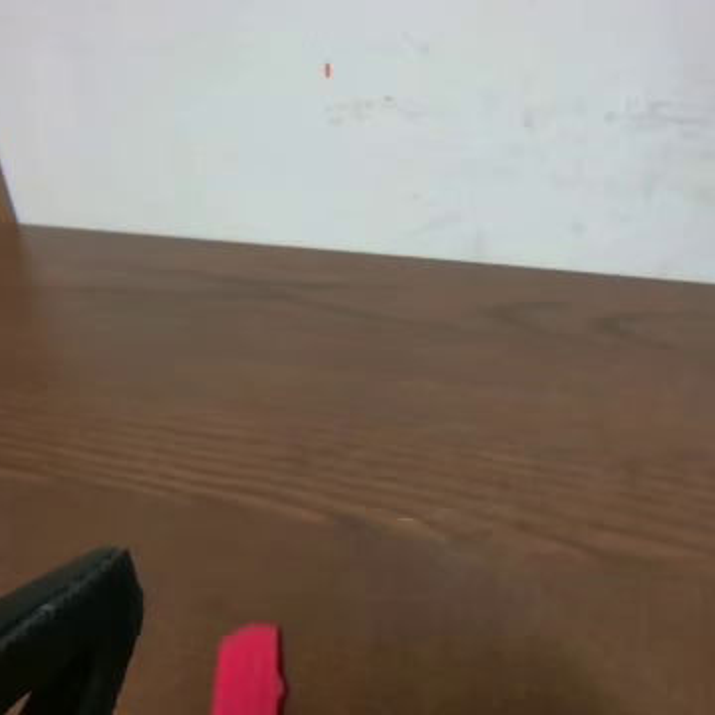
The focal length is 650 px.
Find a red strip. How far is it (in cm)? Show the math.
Location: (251, 684)
Opposite edges: (217, 669), (279, 669)
Span in the image = 279 - 217 = 62 px
Real span ≈ 2.4 cm
Distance = focal length × real span / span in the image = 650 × 2.4 / 62 = 25.2 cm
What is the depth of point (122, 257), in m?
0.62
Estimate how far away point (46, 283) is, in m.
0.57
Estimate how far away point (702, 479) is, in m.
0.37
